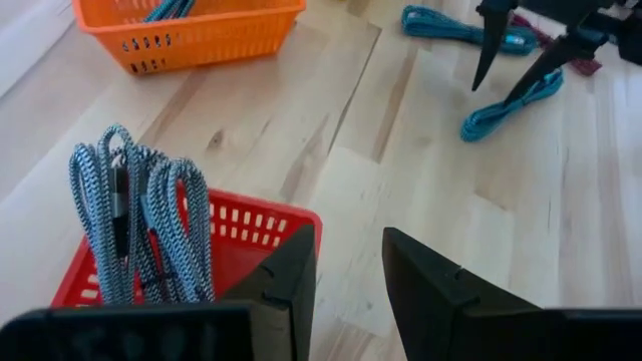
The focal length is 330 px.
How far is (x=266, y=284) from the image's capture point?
67 mm

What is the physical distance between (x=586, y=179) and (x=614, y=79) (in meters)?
0.181

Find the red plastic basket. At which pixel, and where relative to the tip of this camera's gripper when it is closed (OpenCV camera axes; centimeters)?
[256, 230], offset (-5.2, 0.9, 9.2)

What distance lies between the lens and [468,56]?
36.2 centimetres

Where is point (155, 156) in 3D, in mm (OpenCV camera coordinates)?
(-86, -14, 165)

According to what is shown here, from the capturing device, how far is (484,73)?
31.6 cm

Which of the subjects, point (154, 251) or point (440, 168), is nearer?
point (154, 251)

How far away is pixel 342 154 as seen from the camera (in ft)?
0.900

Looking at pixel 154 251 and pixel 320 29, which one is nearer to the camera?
pixel 154 251

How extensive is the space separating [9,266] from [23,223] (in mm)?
26

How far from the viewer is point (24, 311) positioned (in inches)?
7.24

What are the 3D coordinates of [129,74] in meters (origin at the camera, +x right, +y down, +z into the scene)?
(-0.153, -0.087, 0.254)

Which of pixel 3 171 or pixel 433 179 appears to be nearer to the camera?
pixel 3 171

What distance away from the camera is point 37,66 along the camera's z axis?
9.41 inches

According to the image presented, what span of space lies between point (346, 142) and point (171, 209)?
6.57 inches

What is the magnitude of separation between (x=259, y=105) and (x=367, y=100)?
0.329 ft

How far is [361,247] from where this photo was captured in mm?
248

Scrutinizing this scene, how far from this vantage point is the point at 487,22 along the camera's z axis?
0.284 metres
